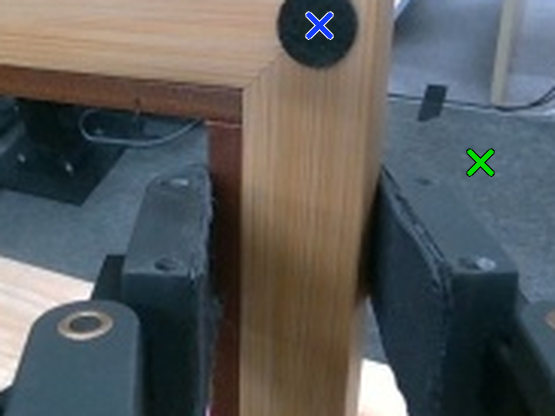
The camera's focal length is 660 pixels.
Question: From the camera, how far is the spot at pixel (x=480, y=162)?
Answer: 1416mm

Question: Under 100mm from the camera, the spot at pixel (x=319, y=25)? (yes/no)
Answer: yes

